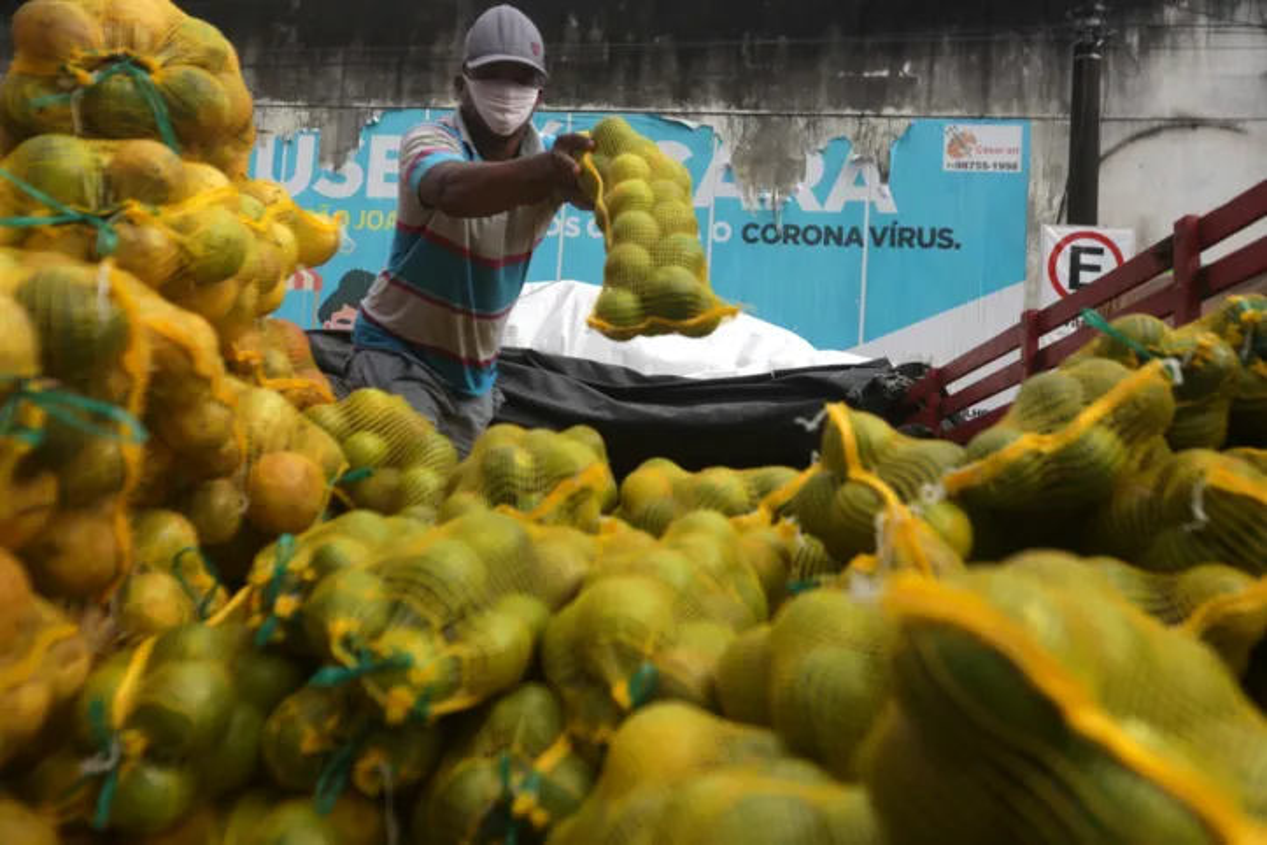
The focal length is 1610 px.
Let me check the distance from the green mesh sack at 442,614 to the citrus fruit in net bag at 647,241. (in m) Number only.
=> 1.01
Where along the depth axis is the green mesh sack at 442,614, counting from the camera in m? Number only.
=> 2.27
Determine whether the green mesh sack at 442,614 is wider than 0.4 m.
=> no
